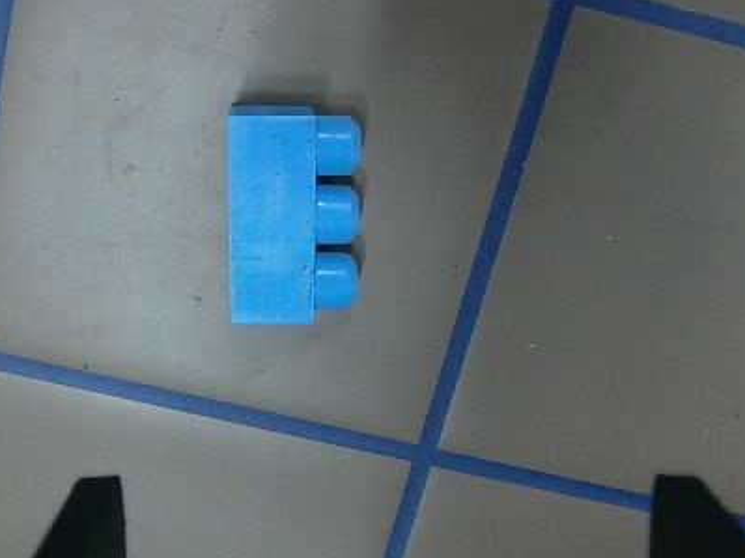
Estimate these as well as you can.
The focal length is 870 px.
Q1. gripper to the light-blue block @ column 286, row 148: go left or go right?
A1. left

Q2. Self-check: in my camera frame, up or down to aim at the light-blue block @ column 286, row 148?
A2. up

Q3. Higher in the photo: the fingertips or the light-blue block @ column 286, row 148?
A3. the light-blue block @ column 286, row 148

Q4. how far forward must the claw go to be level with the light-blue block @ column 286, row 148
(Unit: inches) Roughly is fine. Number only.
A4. 8

